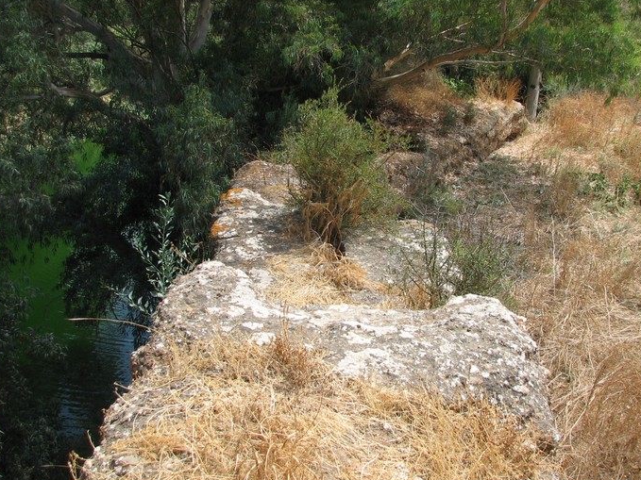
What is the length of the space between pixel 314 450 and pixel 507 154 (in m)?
8.93

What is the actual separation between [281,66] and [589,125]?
5064 mm

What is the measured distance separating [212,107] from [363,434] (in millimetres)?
5784

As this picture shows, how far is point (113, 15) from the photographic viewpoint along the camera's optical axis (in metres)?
9.12

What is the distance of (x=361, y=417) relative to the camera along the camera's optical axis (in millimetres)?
2692

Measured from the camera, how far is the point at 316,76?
903 centimetres

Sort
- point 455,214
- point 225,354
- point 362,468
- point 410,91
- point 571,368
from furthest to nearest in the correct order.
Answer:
point 410,91
point 455,214
point 571,368
point 225,354
point 362,468

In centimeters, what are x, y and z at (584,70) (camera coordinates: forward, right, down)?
(812, 341, -219)

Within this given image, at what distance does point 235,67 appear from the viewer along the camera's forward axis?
9029 millimetres

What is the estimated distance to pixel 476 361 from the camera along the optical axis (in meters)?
2.98

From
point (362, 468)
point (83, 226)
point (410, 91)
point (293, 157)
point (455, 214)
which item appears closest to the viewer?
point (362, 468)

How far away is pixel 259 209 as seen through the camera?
18.7ft

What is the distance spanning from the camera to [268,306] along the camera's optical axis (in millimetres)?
3540

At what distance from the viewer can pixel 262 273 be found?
4544 mm

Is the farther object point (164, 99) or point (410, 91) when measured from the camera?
point (410, 91)

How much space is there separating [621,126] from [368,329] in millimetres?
8414

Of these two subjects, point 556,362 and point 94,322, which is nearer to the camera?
point 556,362

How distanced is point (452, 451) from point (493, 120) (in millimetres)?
9144

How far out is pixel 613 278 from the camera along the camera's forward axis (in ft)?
17.6

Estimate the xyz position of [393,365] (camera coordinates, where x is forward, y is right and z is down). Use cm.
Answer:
(299, 34, 59)

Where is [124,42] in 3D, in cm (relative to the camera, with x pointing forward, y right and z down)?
(977, -299, -301)

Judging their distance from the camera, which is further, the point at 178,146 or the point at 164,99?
the point at 164,99

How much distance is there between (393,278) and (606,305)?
1773 mm
